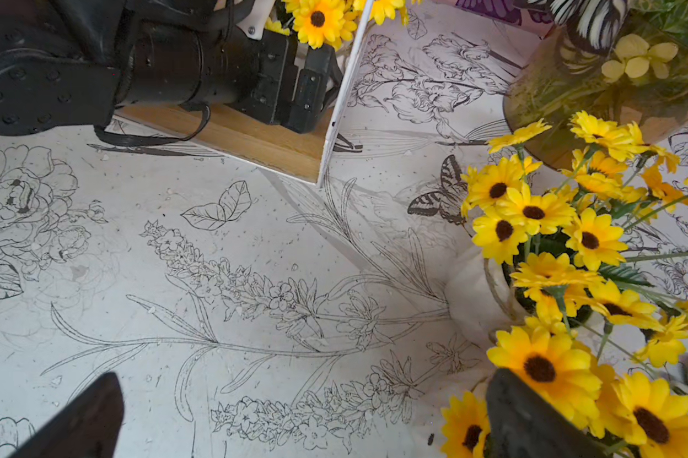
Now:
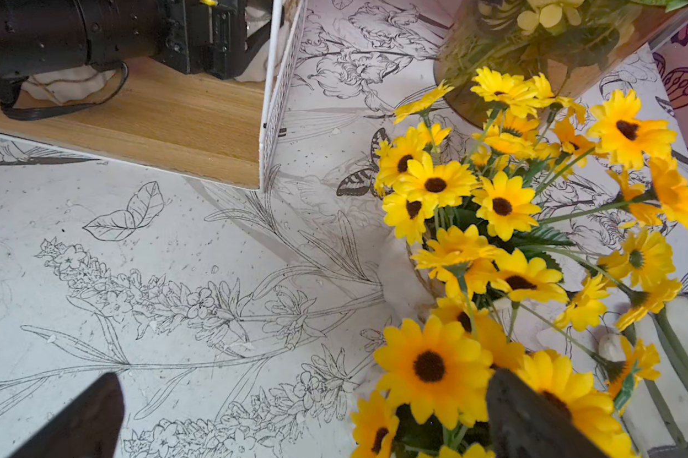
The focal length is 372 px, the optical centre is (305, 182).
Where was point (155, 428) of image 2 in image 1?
[238, 403]
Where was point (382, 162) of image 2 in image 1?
[472, 186]
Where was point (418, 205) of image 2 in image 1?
[509, 230]
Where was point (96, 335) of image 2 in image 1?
[189, 312]
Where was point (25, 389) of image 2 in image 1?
[128, 351]
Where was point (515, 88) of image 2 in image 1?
[610, 133]
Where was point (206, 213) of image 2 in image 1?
[288, 215]
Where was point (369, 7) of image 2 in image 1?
[443, 39]
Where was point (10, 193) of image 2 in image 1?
[120, 176]
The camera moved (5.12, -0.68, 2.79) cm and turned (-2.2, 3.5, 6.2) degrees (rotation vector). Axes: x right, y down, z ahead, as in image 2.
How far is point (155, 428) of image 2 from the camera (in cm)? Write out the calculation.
In image 1: (238, 403)
Lens distortion: small, but non-square pixels can throw off triangulation
Depth ≈ 25.1 cm
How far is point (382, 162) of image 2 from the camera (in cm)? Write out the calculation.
In image 1: (472, 186)
Lens distortion: small
Without the rotation = (472, 186) rotated by (2.2, -3.5, -6.2) degrees = (444, 155)
Parallax in x = 444 - 382 = 62 px
Pixels from centre = 444 - 305 = 139 px
Depth = (focal length * move right - pixels from centre * move ahead) / parallax = (372 * 5.12 - 139 * 2.79) / 62 = (1904.64 - 387.81) / 62 = 1516.83 / 62 = 24.5 cm
